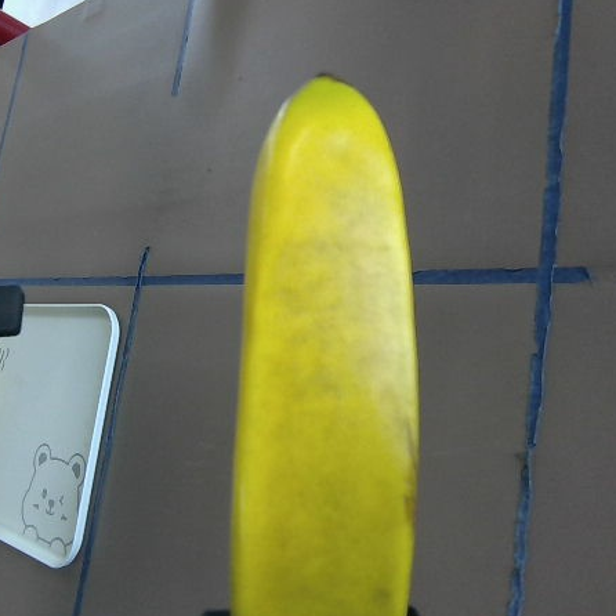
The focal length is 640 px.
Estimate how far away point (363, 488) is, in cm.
10.8
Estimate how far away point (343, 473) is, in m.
0.11
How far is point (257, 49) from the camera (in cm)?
61.6
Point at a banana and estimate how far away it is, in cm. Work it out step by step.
Pixel: (326, 428)
Edge pixels: (242, 353), (416, 361)
Size in the image = √((416 - 242)² + (361 - 353)²) = 174 px
Real size ≈ 3.2 cm
Distance from the camera = focal length · real size / size in the image = 640 · 3.2 / 174 = 11.8 cm
